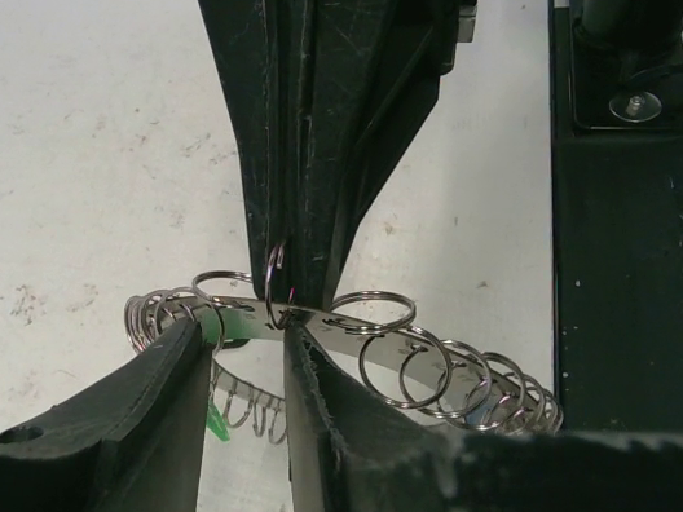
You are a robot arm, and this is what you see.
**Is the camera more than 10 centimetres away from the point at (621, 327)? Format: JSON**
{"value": true}

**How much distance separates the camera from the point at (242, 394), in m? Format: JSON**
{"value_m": 0.324}

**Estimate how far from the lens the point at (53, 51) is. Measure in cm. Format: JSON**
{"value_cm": 56.3}

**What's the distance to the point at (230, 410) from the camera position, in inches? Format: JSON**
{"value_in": 12.6}

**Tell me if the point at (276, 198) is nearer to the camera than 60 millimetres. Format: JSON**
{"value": false}

